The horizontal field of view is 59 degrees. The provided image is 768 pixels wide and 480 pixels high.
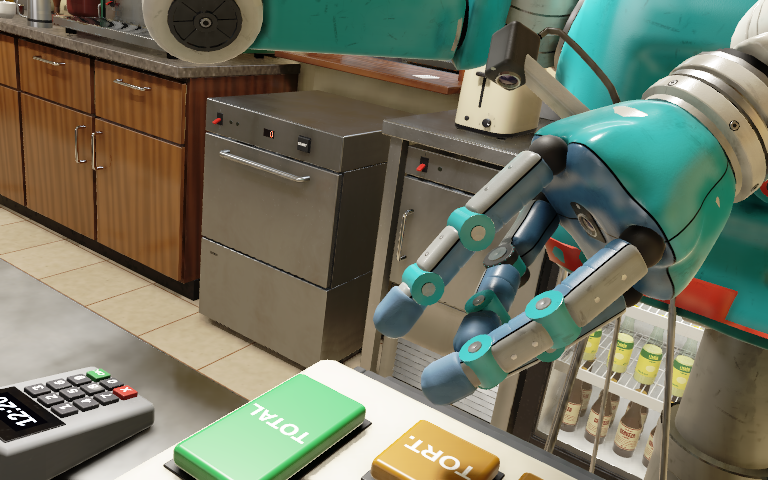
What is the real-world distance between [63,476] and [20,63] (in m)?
2.829

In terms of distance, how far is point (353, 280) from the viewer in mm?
2220

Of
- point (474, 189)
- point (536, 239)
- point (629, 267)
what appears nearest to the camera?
point (629, 267)

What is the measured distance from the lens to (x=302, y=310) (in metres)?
2.187

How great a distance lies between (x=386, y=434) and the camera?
314 millimetres

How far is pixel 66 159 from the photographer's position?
2.779m

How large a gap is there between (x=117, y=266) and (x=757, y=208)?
2.689 m

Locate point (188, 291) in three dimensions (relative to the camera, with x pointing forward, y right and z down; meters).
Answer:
(2.636, -0.760, 0.200)

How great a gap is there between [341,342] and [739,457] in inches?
67.34

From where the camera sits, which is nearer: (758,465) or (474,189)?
(758,465)

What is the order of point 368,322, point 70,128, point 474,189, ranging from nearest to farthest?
1. point 474,189
2. point 368,322
3. point 70,128

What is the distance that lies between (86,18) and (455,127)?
67.35 inches

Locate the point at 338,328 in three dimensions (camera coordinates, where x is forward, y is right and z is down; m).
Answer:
(2.233, -0.150, 0.292)

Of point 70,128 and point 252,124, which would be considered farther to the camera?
point 70,128

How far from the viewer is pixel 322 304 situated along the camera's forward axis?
6.993ft

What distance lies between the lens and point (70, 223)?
2869 mm

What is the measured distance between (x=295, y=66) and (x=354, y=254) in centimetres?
93.8

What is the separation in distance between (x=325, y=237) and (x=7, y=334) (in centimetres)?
145.9

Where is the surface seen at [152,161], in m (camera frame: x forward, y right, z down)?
(2.472, -0.844, -0.286)

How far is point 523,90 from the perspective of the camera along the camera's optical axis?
69.41 inches

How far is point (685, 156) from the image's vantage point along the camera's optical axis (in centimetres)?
24.3

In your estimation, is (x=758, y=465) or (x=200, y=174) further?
(x=200, y=174)

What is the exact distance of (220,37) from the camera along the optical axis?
55.0 centimetres
